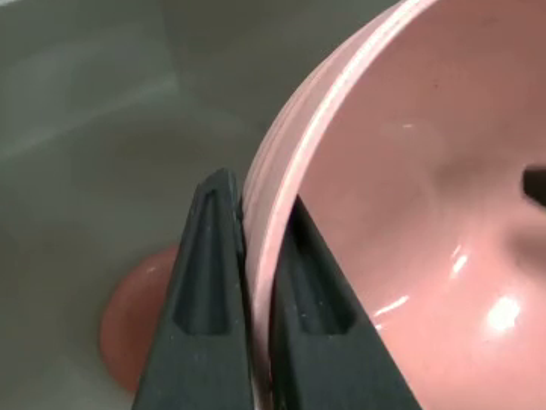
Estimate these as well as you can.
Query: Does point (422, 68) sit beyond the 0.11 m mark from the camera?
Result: yes
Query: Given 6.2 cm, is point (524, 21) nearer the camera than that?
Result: no
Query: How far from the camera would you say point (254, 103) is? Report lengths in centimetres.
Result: 59.2 cm
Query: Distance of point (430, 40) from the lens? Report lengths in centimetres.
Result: 14.3 cm
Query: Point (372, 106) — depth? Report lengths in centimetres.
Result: 15.3 cm
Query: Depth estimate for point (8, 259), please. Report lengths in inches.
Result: 18.2 in
